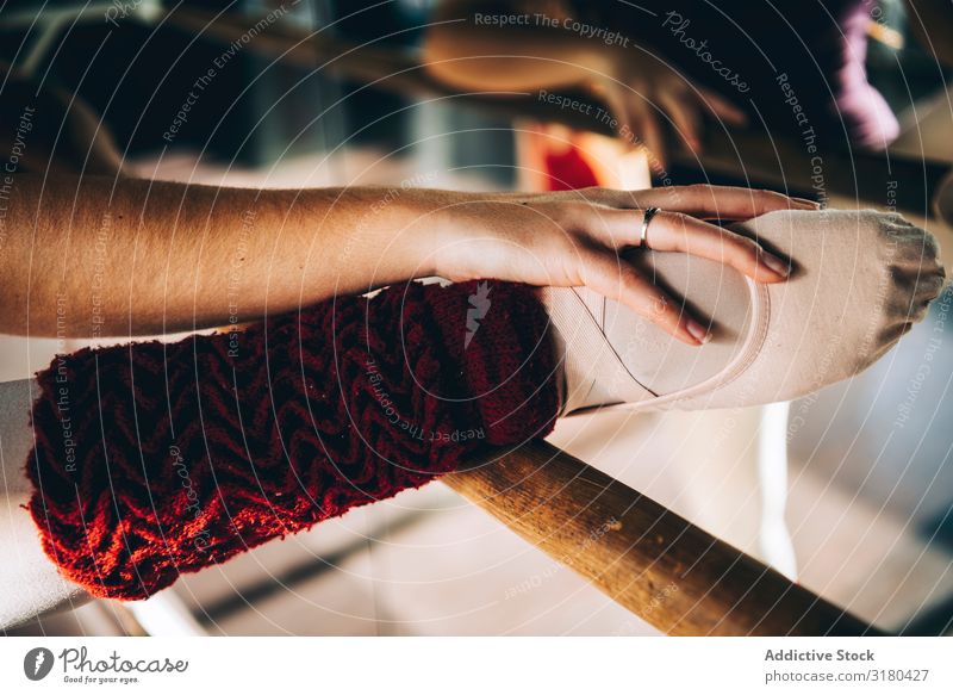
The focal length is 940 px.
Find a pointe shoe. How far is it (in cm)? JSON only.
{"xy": [753, 317], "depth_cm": 43.4}
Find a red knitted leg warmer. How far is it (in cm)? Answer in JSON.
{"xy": [274, 424], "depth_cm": 42.5}
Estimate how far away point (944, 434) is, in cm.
59.3
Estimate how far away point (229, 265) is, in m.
0.470
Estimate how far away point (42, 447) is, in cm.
41.6
